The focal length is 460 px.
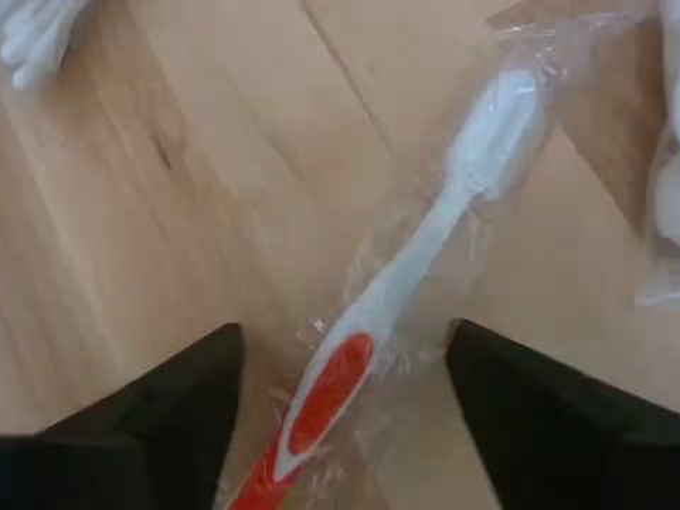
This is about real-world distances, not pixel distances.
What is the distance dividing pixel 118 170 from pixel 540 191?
0.349 ft

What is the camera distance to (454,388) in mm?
104

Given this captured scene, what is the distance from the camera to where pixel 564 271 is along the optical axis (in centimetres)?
11.4

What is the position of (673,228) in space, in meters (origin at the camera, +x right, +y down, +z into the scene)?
(0.080, -0.006, 0.115)

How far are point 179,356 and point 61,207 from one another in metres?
0.058

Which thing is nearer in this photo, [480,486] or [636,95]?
[480,486]

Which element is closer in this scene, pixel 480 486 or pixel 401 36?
pixel 480 486

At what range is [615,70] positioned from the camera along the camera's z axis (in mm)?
126

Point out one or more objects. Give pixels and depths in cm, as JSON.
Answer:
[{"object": "red-white toothbrush", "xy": [335, 374], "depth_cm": 10.0}]

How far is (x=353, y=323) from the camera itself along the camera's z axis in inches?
4.10

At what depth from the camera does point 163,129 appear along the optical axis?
0.379 feet

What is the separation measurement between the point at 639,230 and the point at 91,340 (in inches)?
5.34

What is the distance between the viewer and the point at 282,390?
10.4 centimetres

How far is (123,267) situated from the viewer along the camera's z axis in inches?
4.25

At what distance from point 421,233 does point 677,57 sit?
0.072 meters

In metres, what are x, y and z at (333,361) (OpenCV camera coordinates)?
(-0.002, 0.023, 0.100)

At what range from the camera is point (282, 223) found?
11.2cm
